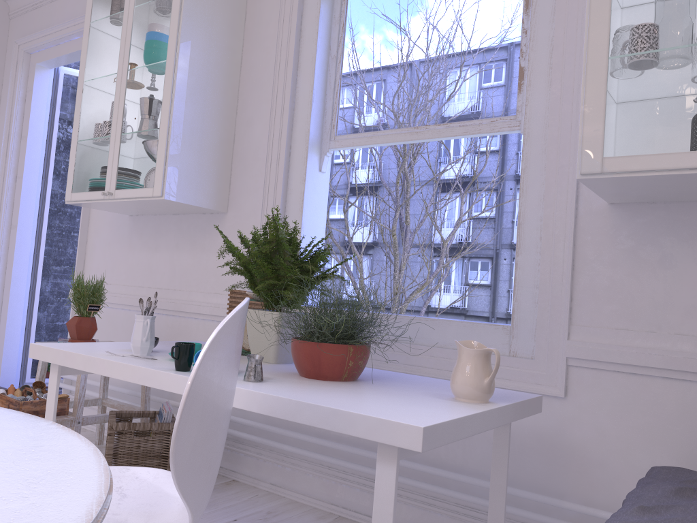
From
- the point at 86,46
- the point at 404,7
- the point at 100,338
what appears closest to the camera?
the point at 404,7

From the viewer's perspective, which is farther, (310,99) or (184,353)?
(310,99)

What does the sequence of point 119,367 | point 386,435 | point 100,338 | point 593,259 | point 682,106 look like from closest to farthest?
point 386,435, point 682,106, point 119,367, point 593,259, point 100,338

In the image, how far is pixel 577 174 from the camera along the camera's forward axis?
167cm

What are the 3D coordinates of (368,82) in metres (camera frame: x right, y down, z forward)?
(0.09, -0.82, 2.78)

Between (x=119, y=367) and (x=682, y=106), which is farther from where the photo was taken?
(x=119, y=367)

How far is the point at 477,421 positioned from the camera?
1387mm

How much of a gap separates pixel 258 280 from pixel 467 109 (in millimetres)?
1133

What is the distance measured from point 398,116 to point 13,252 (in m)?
3.18

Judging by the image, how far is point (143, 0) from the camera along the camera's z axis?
294 cm

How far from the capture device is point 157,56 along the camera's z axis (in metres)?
2.83

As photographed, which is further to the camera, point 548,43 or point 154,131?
point 154,131

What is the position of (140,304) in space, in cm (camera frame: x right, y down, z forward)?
(-69, 14, 201)

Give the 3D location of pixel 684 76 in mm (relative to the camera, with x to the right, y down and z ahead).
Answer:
(851, -468, 1530)

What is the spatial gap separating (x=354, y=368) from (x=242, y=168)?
5.20ft

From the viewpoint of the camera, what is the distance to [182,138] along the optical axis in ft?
9.14

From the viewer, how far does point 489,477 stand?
2.13 metres

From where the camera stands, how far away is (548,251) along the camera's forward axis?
6.82 ft

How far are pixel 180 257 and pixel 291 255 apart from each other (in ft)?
4.36

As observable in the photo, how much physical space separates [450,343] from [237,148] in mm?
1483

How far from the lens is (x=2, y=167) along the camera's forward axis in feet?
14.5

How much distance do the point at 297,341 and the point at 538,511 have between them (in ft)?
3.38

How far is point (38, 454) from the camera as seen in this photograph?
762mm
